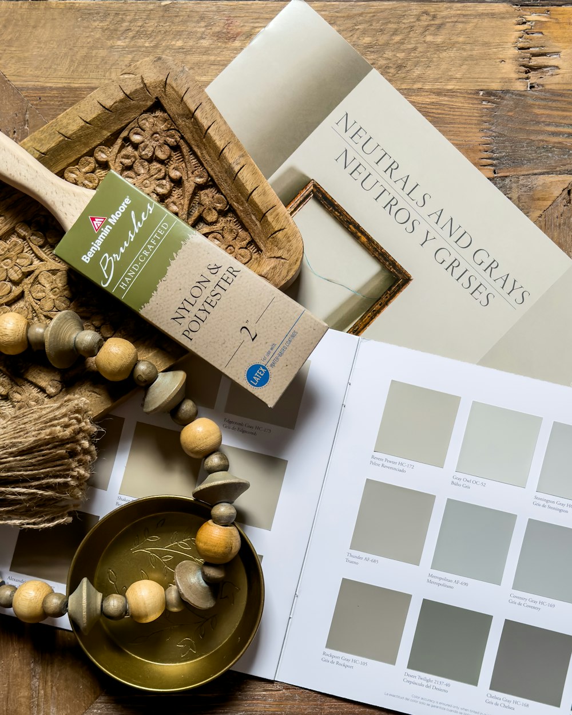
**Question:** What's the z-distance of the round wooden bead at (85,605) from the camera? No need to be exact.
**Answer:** 485 millimeters.

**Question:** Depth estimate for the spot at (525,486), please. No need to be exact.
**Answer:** 534 millimeters.

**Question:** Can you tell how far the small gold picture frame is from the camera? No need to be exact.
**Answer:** 539 millimeters.

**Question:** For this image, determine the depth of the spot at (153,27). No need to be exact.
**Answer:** 547 millimeters.

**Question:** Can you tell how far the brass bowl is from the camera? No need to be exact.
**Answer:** 520 millimeters.

